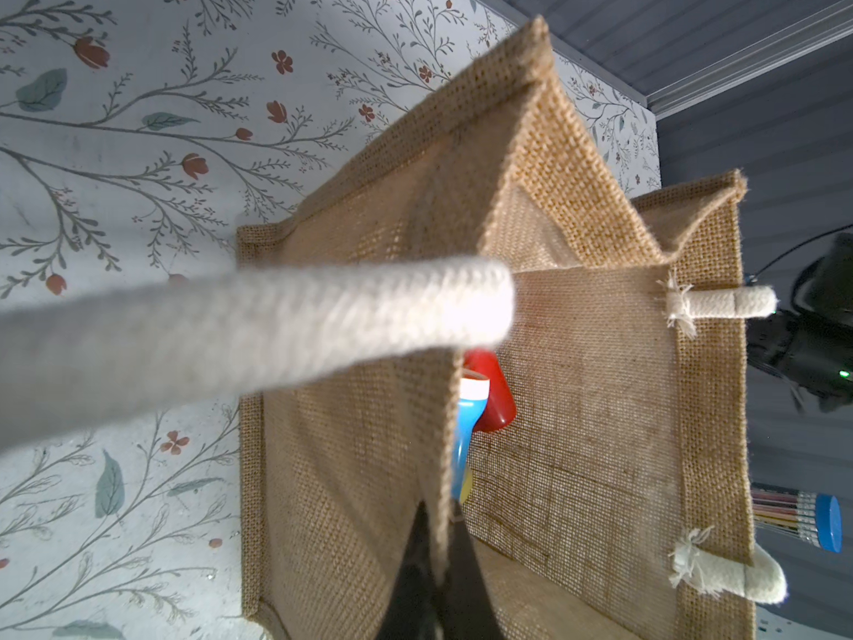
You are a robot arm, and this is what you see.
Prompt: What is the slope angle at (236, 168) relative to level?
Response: 0°

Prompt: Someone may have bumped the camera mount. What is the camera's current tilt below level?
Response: 54°

